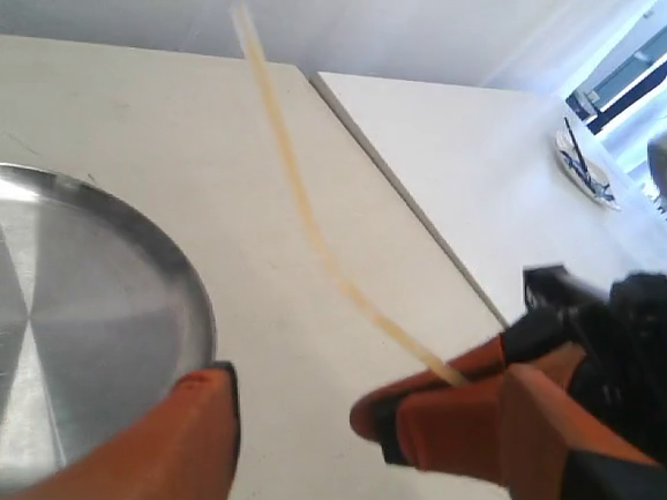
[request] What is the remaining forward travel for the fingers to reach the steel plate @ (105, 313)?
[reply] Estimated 28.2 cm.
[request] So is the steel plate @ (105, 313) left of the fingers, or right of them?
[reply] Left, that's it.
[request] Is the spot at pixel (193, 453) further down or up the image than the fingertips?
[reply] The spot at pixel (193, 453) is further down in the image.
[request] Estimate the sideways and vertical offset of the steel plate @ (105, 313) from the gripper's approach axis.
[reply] Move the gripper 19.7 cm left and 12.1 cm down.
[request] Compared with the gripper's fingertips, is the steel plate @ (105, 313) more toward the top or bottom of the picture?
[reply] The steel plate @ (105, 313) is closer to the top edge than the gripper's fingertips.
